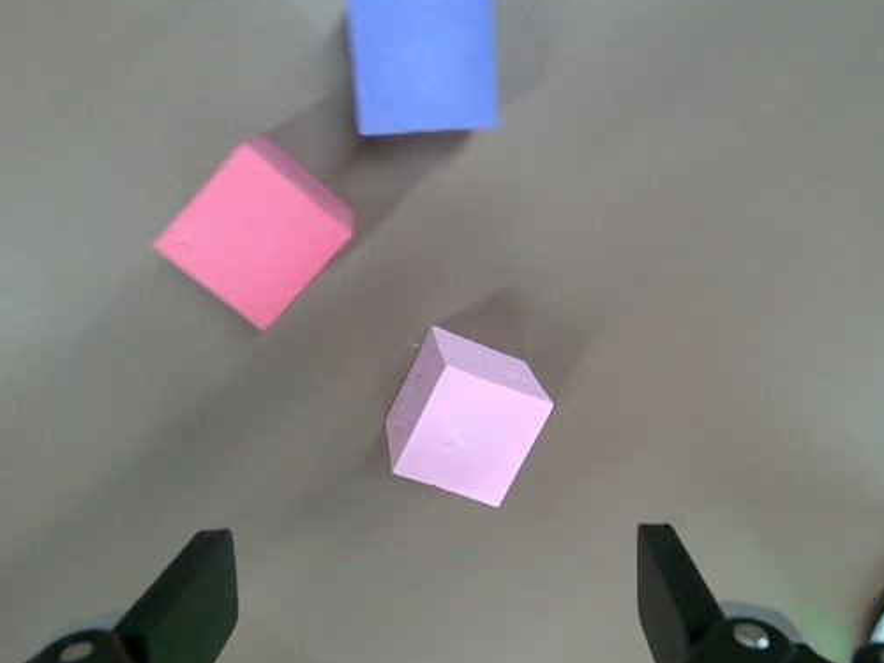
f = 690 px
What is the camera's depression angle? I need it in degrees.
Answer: Roughly 69°
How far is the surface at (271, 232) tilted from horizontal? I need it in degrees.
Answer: Roughly 1°
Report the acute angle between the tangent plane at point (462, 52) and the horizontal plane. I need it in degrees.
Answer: Roughly 0°
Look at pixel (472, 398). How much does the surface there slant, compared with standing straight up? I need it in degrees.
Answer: Roughly 89°
